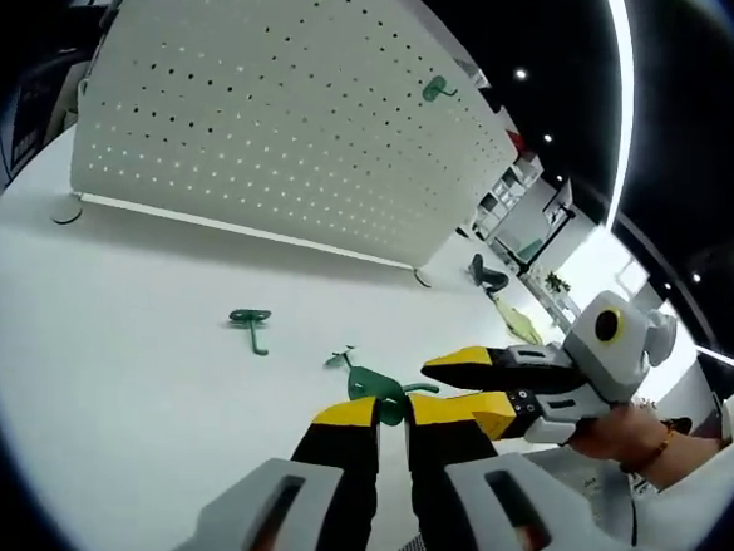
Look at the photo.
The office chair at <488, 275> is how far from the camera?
35.5 in
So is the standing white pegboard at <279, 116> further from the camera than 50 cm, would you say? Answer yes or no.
no
